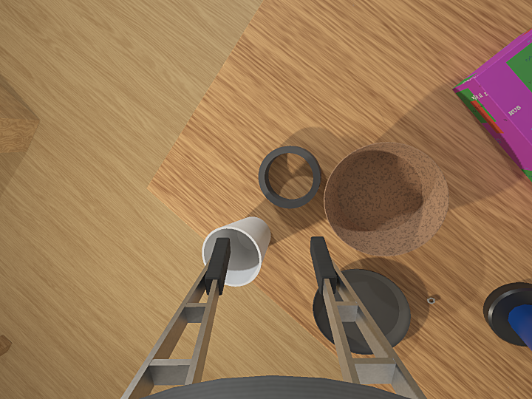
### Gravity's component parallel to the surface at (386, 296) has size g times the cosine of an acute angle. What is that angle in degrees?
90

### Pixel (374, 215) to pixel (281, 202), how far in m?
0.143

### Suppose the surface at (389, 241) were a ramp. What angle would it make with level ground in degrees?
75

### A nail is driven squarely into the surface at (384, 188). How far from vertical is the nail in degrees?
0

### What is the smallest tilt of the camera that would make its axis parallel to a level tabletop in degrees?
71

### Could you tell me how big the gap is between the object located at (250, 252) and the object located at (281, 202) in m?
0.039

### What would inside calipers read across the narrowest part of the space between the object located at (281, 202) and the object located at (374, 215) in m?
0.021

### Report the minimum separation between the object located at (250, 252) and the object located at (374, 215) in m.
0.099

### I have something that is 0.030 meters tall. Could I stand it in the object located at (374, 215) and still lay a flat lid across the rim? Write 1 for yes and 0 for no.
1

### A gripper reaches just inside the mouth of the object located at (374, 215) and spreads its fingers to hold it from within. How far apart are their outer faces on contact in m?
0.149

